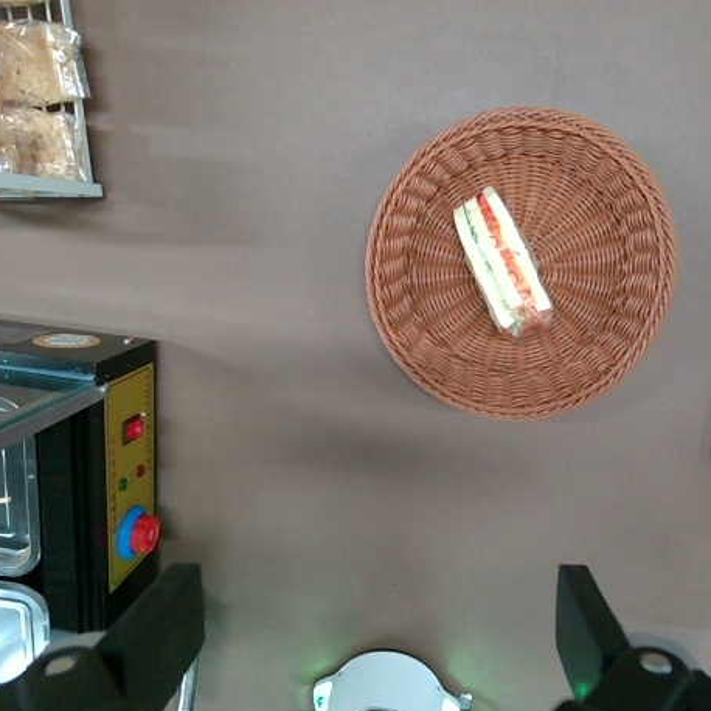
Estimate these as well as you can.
If the robot picked up the red button, it would carry it to the sandwich by moving it to the right in the frame.
To place the round reddish-brown basket at [412, 317] at the red button, the robot would have to move it horizontally to the left in the image.
The sandwich is the target; the vertical direction the red button needs to travel in the image is up.
Vertical direction in the photo, the red button to the round reddish-brown basket at [412, 317]: up.
